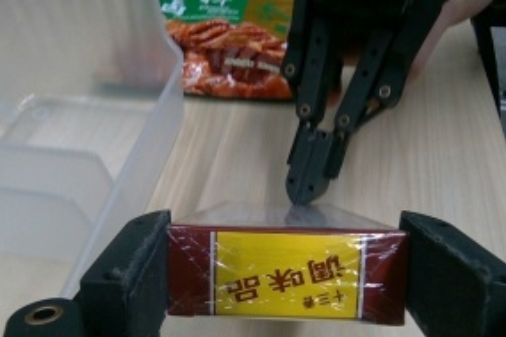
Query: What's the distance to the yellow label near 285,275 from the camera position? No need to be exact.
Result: 0.09 m.
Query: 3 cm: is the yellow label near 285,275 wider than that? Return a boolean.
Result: False
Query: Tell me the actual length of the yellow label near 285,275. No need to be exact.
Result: 0.03 m.
